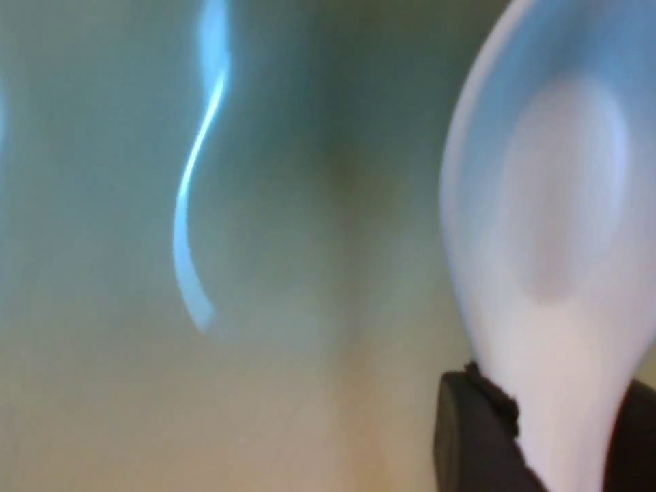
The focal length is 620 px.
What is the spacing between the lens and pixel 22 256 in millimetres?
194

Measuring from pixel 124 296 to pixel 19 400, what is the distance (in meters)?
0.059

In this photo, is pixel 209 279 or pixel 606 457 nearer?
pixel 606 457

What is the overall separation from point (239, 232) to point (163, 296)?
0.112ft

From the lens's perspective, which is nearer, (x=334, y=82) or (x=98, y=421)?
(x=334, y=82)

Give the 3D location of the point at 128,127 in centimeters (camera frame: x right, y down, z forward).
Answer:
(-5.7, -3.4, 17.7)

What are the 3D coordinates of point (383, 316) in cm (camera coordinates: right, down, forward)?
(1.7, 2.2, 19.6)

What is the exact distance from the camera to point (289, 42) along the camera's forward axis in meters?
0.165

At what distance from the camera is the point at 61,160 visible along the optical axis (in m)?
0.182

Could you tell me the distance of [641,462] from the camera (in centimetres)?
8.9

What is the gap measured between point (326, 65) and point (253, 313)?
0.263 feet

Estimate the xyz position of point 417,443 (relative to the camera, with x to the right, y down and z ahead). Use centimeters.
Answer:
(3.1, 6.8, 21.3)

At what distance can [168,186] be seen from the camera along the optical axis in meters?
0.183

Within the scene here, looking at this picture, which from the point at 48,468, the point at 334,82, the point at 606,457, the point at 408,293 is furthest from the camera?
the point at 48,468

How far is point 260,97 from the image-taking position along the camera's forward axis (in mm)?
171

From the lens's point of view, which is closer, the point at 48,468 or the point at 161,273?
the point at 161,273

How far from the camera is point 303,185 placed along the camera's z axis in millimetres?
180

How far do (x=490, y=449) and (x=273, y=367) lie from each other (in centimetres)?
12.6

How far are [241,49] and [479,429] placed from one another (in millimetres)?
120

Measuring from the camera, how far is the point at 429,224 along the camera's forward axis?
0.184m

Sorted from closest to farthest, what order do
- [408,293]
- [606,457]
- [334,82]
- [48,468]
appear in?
[606,457]
[334,82]
[408,293]
[48,468]

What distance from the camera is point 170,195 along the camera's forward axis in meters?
0.184
